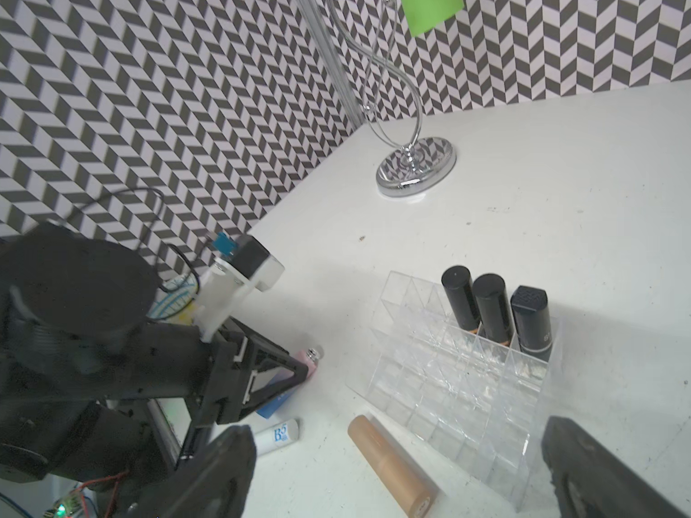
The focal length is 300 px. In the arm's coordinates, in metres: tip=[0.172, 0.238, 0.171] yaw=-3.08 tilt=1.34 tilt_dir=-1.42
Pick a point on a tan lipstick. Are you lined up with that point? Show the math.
Tan lipstick: at (391, 464)
Spot straight below the gripper: below the picture
Error right in the picture ~ -0.051 m
Error up in the picture ~ 0.039 m
Picture right, in the arm's axes = (cos(yaw), sin(yaw)) = (cos(-3.08), sin(-3.08)) = (-0.998, -0.062)
Picture up, in the arm's axes = (-sin(yaw), cos(yaw)) = (0.062, -0.998)
Move = error right * picture right + error up * picture up = -0.051 * (-0.998, -0.062) + 0.039 * (0.062, -0.998) = (0.053, -0.036) m
New position = tip + move = (0.172, 0.238) + (0.053, -0.036) = (0.225, 0.202) m
Length of the move = sqrt(0.053**2 + (-0.036)**2) = 0.064 m
Lined up (within 0.02 m)? 0.064 >= 0.02, so no
